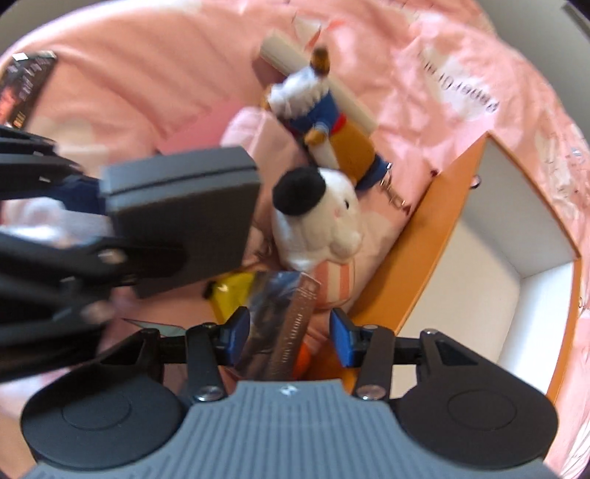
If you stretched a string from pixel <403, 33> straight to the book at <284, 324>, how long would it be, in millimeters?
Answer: It comes to 491 millimetres.
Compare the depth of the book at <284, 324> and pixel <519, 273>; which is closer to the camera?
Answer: It's the book at <284, 324>.
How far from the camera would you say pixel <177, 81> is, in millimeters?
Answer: Pixel <177, 81> sits about 189 millimetres away.
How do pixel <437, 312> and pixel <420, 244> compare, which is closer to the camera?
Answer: Going with pixel <420, 244>.
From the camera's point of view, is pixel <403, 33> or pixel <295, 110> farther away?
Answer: That's pixel <403, 33>.
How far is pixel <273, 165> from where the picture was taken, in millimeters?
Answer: Looks like 207 millimetres.
